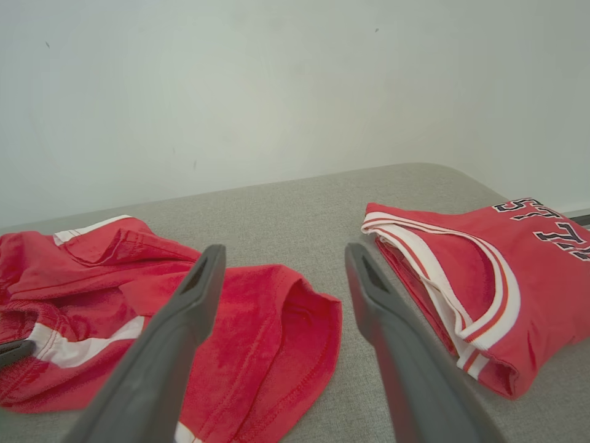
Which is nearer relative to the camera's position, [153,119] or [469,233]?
[469,233]

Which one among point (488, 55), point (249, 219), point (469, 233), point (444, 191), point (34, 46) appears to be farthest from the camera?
point (488, 55)

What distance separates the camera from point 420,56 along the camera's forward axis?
54.9 cm

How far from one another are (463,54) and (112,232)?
64.8 cm

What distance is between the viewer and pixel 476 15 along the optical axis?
1.727ft

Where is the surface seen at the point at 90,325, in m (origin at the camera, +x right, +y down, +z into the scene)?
(-0.152, 0.077, 0.222)

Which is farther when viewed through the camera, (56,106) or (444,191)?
(56,106)

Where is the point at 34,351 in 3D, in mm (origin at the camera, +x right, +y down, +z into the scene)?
(-178, 89, 199)

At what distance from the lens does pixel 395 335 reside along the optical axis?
0.07 metres

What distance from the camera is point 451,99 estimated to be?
59.5cm

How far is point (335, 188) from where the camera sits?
0.43 meters

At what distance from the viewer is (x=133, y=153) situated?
56.6cm

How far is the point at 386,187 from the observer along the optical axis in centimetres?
41.8

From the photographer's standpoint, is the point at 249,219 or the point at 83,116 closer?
the point at 249,219

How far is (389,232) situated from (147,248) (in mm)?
205

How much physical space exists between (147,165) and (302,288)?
0.50 m

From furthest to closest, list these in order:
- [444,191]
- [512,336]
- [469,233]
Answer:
[444,191]
[469,233]
[512,336]

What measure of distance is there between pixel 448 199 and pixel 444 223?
0.328 feet

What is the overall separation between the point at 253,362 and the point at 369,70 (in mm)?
536

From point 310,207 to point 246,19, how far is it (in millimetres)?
345

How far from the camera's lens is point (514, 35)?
21.67 inches

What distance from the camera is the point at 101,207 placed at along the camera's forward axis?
0.61 metres

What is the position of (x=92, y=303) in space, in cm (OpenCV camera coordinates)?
(-15.7, 6.4, 23.2)
